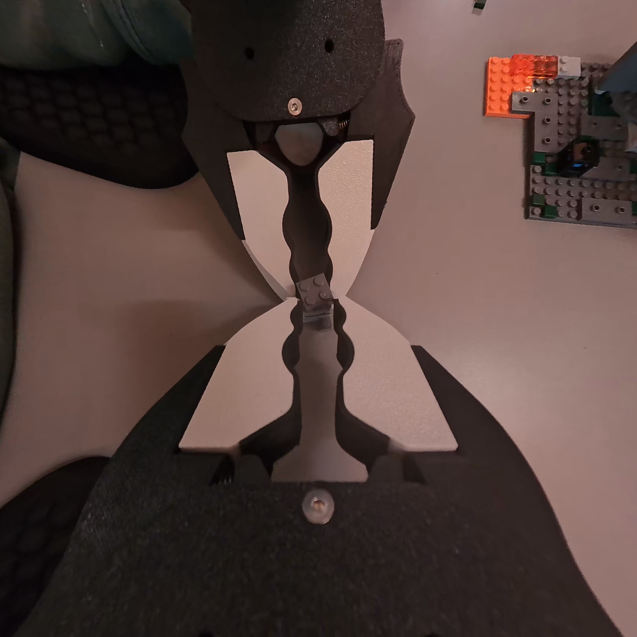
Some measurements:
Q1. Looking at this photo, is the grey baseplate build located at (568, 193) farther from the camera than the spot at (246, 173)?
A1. yes

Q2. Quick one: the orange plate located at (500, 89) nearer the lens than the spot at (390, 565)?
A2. no

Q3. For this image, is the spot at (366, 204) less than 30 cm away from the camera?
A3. yes

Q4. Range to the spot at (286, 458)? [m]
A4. Roughly 0.174 m from the viewpoint.

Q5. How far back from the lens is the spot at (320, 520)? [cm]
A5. I'd say 5.3 cm.

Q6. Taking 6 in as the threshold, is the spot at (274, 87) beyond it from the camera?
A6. no

